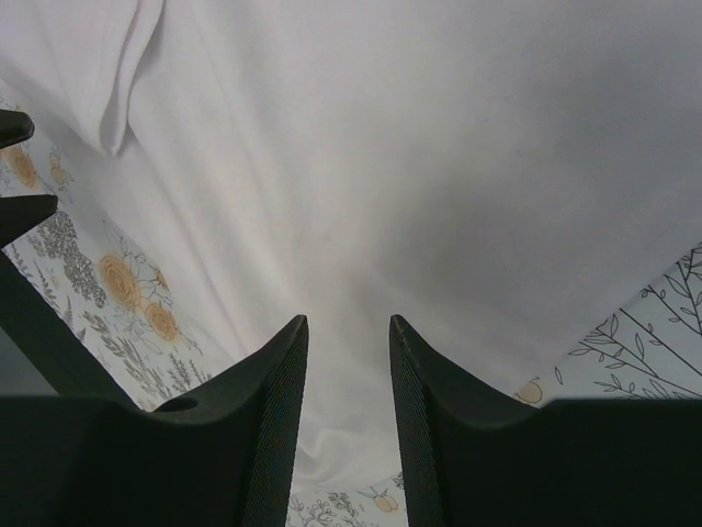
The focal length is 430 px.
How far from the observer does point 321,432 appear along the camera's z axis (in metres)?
0.238

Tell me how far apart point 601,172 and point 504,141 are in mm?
30

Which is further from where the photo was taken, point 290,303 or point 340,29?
point 290,303

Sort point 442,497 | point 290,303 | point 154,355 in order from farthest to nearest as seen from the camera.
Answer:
1. point 154,355
2. point 290,303
3. point 442,497

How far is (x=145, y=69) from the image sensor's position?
200mm

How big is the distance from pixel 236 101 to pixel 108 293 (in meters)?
0.193

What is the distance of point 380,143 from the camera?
0.510 ft

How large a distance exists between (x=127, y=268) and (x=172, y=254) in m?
0.053

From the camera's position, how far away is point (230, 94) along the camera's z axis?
180 millimetres

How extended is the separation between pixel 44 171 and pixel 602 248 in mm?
322

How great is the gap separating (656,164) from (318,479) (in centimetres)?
23.3

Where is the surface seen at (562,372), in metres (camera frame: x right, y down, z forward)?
(0.076, 0.038, 0.154)

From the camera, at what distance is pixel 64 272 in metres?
0.322

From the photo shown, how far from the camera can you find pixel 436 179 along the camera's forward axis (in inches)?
5.91

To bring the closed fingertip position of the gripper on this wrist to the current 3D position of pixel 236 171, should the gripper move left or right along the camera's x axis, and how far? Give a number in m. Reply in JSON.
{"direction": "left", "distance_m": 0.051}

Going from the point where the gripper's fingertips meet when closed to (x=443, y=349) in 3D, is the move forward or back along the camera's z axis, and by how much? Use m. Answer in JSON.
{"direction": "forward", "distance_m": 0.027}

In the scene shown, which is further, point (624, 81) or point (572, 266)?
point (572, 266)

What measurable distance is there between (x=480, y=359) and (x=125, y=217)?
0.701ft

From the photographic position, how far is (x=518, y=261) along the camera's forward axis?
0.482ft

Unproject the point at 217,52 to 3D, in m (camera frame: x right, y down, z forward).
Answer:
(-0.055, -0.089, 0.176)

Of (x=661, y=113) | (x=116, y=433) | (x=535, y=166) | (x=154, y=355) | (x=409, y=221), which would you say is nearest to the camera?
(x=116, y=433)

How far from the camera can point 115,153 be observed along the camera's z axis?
235mm

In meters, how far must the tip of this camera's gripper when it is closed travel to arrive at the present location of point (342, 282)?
0.042

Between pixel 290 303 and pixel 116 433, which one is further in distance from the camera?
pixel 290 303

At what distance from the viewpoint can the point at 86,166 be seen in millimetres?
254

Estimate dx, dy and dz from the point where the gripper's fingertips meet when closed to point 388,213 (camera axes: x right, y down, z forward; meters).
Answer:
(0.016, -0.040, 0.015)

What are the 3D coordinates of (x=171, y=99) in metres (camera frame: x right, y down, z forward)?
(-0.083, -0.078, 0.198)
